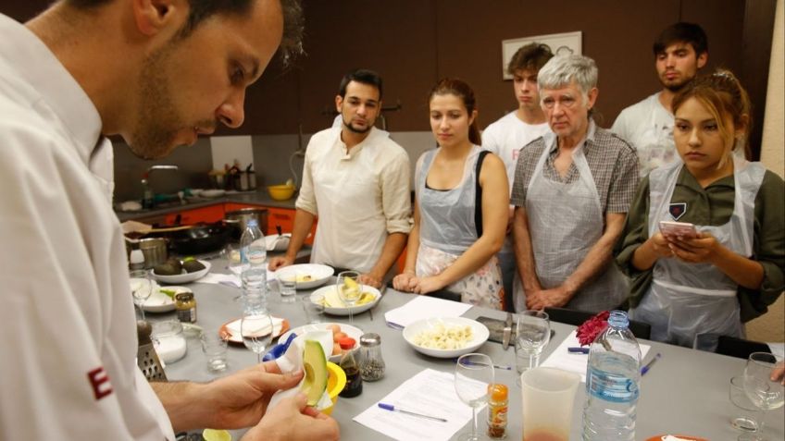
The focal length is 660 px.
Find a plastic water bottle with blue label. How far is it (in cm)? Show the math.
Pixel: (253, 259)
Opposite edges: (252, 219), (255, 292)
Span in pixels = √((255 - 252)² + (292 - 219)²) = 73 px
Actual span ≈ 24.3 cm
Distance from the camera = focal length × actual span / span in pixels = 660 × 24.3 / 73 = 219.7 cm
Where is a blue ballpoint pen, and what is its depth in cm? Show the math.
Pixel: (409, 412)
Opposite edges: (379, 405), (446, 422)
Span in pixels = √((446 - 379)² + (422 - 405)²) = 69 px
Actual span ≈ 14.0 cm
Distance from the camera = focal length × actual span / span in pixels = 660 × 14.0 / 69 = 133.9 cm
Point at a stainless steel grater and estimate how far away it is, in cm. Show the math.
Pixel: (148, 353)
Opposite edges: (140, 320), (155, 380)
Span in pixels = √((155 - 140)² + (380 - 320)²) = 62 px
Actual span ≈ 12.7 cm
Distance from the camera = focal length × actual span / span in pixels = 660 × 12.7 / 62 = 135.2 cm
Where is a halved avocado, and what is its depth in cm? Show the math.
Pixel: (314, 372)
Opposite edges: (314, 340), (315, 405)
Span in pixels = √((315 - 314)² + (405 - 340)²) = 65 px
Actual span ≈ 11.6 cm
Distance from the camera = focal length × actual span / span in pixels = 660 × 11.6 / 65 = 117.8 cm
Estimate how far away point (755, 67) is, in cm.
226.6
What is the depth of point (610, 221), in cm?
206.3
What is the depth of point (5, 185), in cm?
68.5
